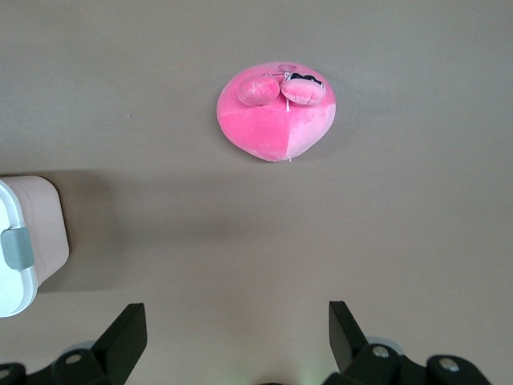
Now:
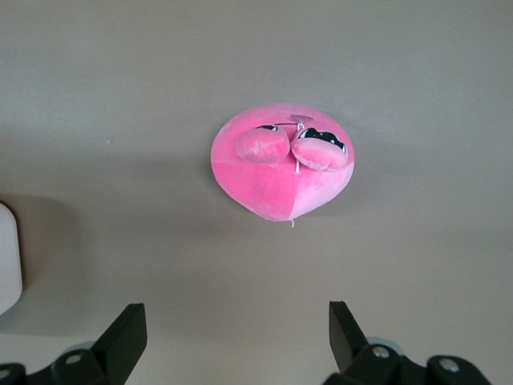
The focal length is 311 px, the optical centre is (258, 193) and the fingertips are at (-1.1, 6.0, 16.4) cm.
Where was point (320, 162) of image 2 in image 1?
[303, 95]
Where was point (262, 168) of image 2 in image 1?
[260, 111]
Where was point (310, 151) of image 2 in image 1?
[295, 87]
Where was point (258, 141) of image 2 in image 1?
[254, 83]
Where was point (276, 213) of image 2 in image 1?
[275, 150]
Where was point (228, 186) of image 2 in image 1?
[233, 134]
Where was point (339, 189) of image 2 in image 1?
[326, 128]
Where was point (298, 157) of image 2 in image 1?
[287, 95]
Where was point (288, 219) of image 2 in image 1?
[285, 155]
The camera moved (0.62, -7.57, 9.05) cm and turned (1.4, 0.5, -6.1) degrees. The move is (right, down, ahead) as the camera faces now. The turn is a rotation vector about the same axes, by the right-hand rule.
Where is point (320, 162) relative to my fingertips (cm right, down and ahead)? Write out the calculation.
Same point in image 1: (303, 95)
Lens distortion: small
With the camera's turn undone = (303, 95) rotated by (-1.4, -0.5, 6.1) degrees = (310, 109)
Parallax in y = 109 − 162 = -53 px
Pixels from centre = 109 − 193 = -84 px
Depth = (focal length × move down − pixels from centre × move ahead) / parallax = (311 × (-7.57) − (-84) × 9.05) / (-53) = (-2354.27 − (-760.2)) / (-53) = -1594.07 / (-53) = 30.1 cm
Right of the camera = (x − centre x) × depth / focal length = (320 − 258) × 30.1 / 311 = 6.0 cm
Down from the camera = (y − centre y) × depth / focal length = (162 − 193) × 30.1 / 311 = -3.0 cm
Offset = (right, down, depth) − fingertips = (6.0, -3.0, 30.1) − (-1.1, 6.0, 16.4) = (7.1, -9.0, 13.7) cm
Between the fingers? no
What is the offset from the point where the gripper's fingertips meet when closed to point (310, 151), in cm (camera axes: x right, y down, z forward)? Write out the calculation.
Same point in image 1: (295, 87)
Lens distortion: small
With the camera's turn undone = (295, 87) rotated by (-1.4, -0.5, 6.1) degrees = (303, 100)
Parallax in y = 100 − 151 = -51 px
Pixels from centre = 100 − 193 = -93 px
Depth = (focal length × move down − pixels from centre × move ahead) / parallax = (311 × (-7.57) − (-93) × 9.05) / (-51) = (-2354.27 − (-841.65)) / (-51) = -1512.62 / (-51) = 29.7 cm
Right of the camera = (x − centre x) × depth / focal length = (310 − 258) × 29.7 / 311 = 5.0 cm
Down from the camera = (y − centre y) × depth / focal length = (151 − 193) × 29.7 / 311 = -4.0 cm
Offset = (right, down, depth) − fingertips = (5.0, -4.0, 29.7) − (-1.1, 6.0, 16.4) = (6.1, -10.0, 13.3) cm
Between the fingers? no
